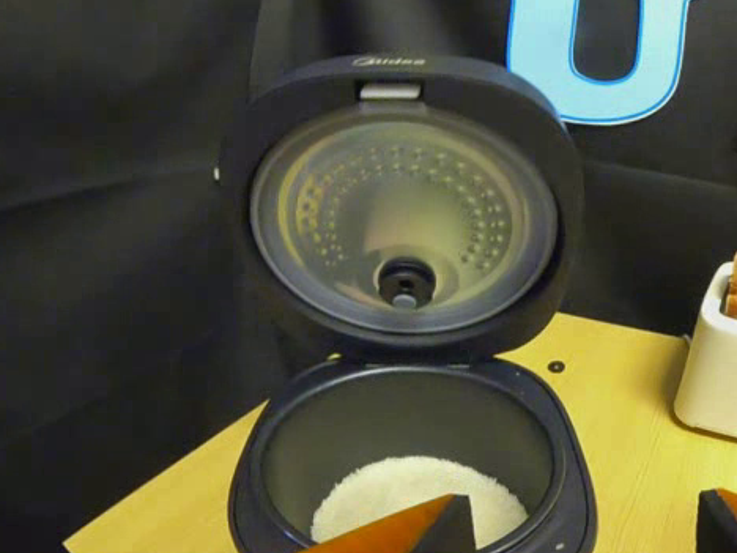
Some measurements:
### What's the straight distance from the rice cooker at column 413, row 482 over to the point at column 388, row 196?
About 26.1 centimetres, straight-line.

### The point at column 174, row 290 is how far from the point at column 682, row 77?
Around 97.1 centimetres.

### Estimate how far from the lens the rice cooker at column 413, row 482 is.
39.2 centimetres from the camera.

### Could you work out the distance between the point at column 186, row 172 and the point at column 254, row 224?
About 65.9 centimetres.

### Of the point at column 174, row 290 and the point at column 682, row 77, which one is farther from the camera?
The point at column 174, row 290, I'd say.

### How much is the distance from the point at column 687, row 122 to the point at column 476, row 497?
Looks like 66.0 centimetres.

